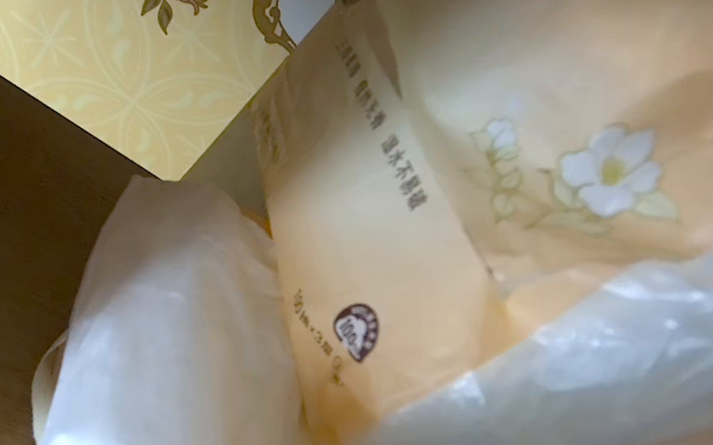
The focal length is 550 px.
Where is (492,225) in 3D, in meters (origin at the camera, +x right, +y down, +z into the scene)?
(0.023, 0.001, 0.110)

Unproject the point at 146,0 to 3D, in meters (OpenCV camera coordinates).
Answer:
(-0.182, -0.179, 0.474)

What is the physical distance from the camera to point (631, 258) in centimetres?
9.4

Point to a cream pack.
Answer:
[168,413]

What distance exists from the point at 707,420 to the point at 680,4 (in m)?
0.066

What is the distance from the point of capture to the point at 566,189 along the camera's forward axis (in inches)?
4.06

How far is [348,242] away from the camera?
12.6cm

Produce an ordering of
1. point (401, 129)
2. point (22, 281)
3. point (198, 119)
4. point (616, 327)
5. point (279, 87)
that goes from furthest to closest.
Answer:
1. point (198, 119)
2. point (22, 281)
3. point (279, 87)
4. point (401, 129)
5. point (616, 327)

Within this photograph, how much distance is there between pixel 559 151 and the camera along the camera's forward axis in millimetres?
105

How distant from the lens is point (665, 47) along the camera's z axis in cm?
10.2

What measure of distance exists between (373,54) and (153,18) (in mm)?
407

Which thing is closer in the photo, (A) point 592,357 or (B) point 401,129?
(A) point 592,357

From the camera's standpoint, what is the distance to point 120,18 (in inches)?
18.91

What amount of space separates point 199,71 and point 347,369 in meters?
0.468

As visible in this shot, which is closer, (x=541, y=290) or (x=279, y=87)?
(x=541, y=290)

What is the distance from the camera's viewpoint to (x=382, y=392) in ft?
0.354

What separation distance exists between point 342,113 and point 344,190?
21mm

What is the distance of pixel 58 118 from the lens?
27.2cm
